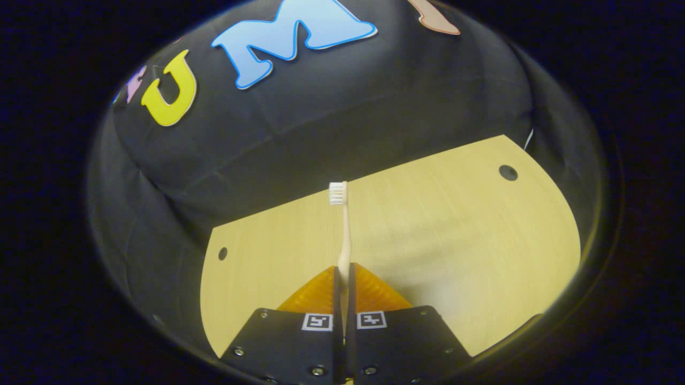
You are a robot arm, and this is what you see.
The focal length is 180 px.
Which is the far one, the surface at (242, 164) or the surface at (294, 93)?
surface at (242, 164)
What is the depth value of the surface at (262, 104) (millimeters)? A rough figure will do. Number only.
303
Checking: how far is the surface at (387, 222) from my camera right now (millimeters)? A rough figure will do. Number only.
332
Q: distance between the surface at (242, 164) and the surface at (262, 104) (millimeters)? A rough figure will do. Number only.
214
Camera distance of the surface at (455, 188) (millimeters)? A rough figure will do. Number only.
308
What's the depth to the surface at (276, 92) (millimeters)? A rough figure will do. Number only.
281
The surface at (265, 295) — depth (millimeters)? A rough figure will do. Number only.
310
